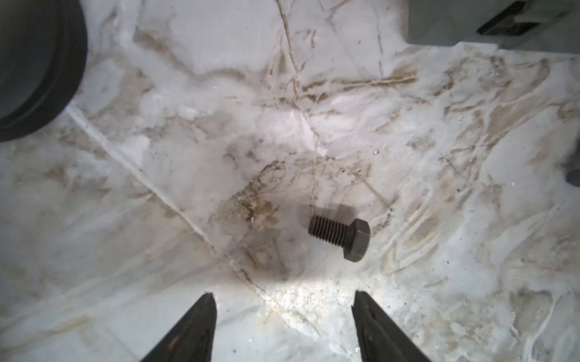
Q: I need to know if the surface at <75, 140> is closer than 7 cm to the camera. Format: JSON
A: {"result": false}
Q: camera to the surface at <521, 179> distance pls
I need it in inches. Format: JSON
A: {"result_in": 5.7}
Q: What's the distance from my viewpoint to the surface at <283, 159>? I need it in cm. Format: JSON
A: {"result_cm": 13.2}
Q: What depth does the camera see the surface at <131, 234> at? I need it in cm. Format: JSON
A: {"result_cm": 12.7}
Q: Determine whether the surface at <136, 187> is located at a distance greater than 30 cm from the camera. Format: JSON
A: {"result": false}
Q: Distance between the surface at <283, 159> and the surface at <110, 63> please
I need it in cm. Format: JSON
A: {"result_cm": 11.8}
